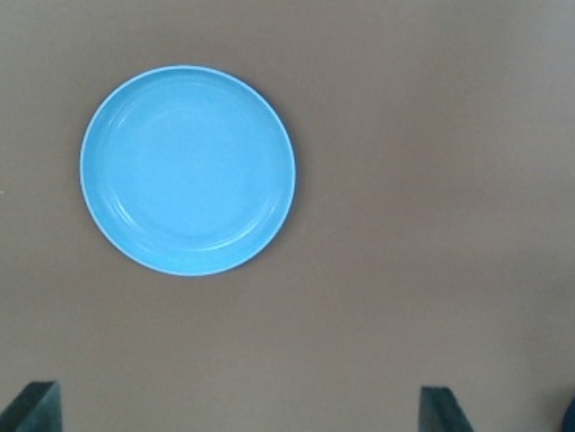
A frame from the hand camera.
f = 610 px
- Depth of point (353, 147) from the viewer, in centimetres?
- 58.2 centimetres
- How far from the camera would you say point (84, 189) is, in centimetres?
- 57.5 centimetres
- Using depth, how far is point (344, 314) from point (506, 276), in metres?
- 0.168 metres
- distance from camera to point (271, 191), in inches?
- 23.2 inches
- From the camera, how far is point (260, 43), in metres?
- 0.554 metres
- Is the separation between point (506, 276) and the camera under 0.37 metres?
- no
